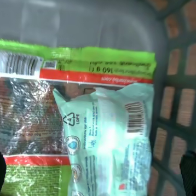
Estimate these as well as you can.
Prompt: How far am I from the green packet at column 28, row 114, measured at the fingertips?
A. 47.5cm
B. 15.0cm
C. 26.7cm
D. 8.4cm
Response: D

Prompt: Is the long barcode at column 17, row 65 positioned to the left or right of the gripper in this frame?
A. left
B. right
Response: A

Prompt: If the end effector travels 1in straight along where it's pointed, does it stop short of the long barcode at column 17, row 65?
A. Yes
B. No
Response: A

